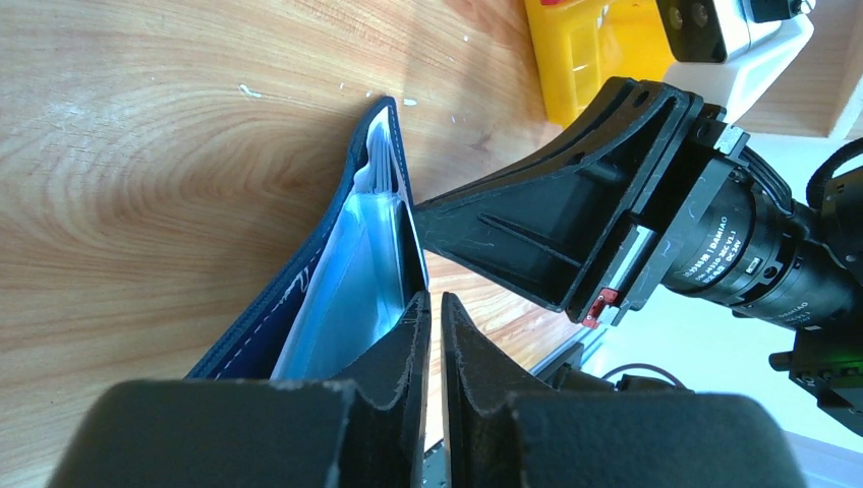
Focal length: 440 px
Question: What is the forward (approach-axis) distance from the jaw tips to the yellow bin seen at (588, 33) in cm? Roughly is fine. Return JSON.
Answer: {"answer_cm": 16}

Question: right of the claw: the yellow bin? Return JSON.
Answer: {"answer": true}

